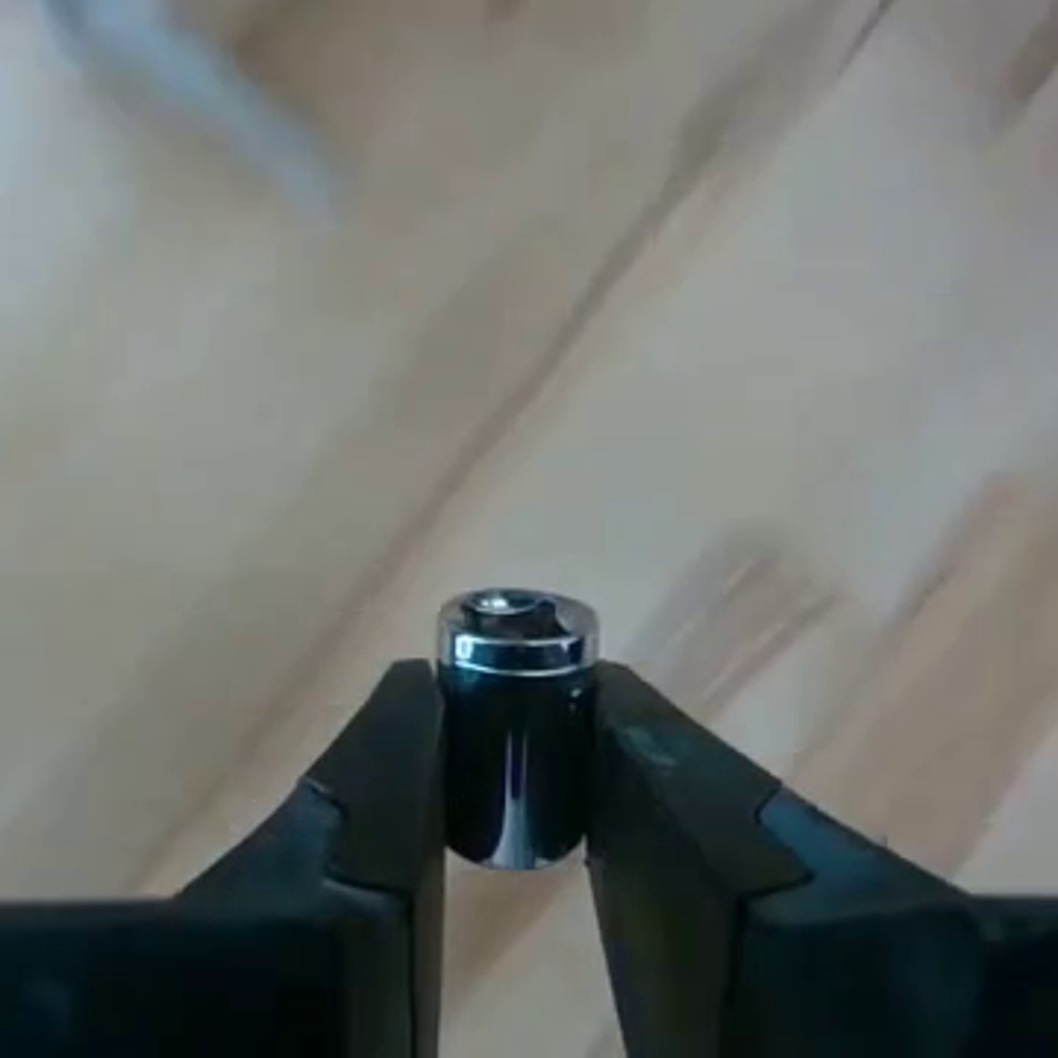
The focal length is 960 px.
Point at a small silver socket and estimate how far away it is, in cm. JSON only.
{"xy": [518, 733], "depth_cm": 9.2}
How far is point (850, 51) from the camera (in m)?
0.242
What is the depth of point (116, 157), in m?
0.239
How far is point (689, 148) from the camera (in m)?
0.238
